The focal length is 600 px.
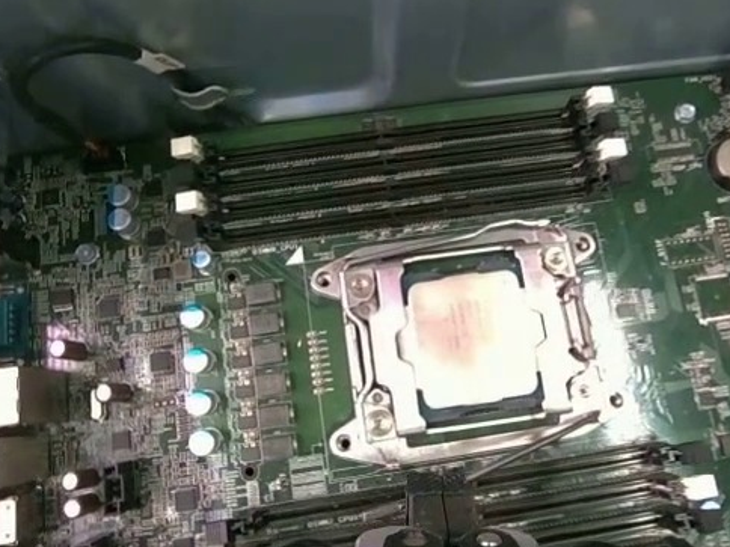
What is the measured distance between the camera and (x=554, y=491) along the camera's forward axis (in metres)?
0.194

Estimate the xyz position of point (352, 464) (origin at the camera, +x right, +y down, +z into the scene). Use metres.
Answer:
(-0.004, 0.063, 0.199)

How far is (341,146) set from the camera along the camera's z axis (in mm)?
220

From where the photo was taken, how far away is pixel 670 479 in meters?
0.186

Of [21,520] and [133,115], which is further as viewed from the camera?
[133,115]

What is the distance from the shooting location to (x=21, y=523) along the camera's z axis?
0.187 meters

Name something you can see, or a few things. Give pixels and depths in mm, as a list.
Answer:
- thin locking lever (534, 443): 197 mm
- motherboard (708, 305): 208 mm
- cpu cover (373, 356): 202 mm

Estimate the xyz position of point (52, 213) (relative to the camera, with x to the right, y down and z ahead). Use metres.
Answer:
(-0.112, -0.022, 0.221)

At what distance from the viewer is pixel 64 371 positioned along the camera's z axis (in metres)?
0.208

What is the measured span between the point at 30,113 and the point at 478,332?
0.156m

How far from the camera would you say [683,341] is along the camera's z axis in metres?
0.205

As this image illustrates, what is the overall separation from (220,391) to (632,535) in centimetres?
14.3

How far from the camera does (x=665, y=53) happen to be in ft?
0.705

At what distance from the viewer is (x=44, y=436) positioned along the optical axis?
201 mm

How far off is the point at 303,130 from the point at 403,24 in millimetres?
60

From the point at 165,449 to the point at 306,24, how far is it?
0.470 ft
